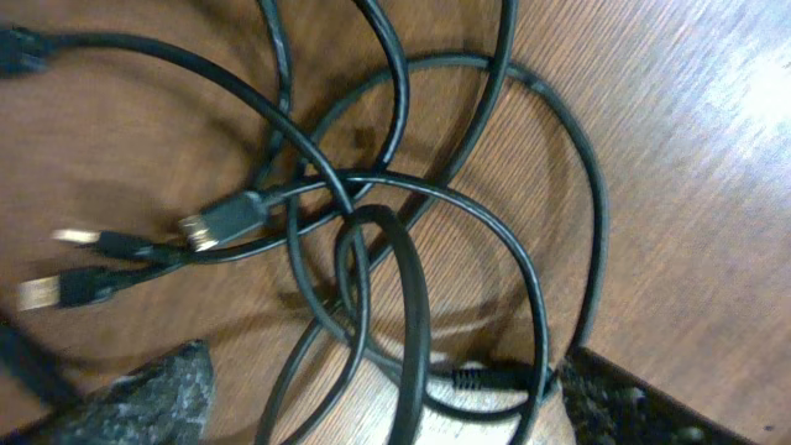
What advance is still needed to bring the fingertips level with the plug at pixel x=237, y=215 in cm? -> about 5.9 centimetres
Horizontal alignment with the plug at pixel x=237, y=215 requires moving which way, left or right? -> left
